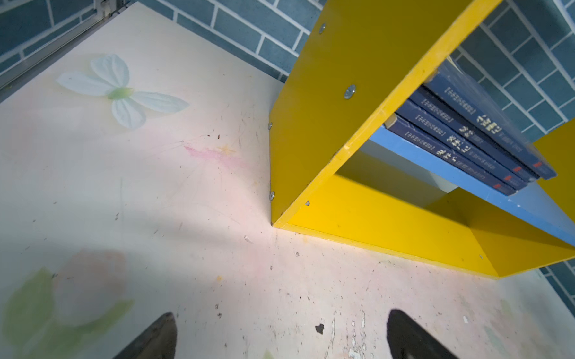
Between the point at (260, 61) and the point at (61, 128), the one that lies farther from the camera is the point at (260, 61).
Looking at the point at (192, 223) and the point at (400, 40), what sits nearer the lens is the point at (400, 40).
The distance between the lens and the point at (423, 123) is 15.7 cm.
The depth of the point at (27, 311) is 11.5 cm.
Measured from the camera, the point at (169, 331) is 7.8 cm away.
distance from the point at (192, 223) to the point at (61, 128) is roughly 13.8 cm
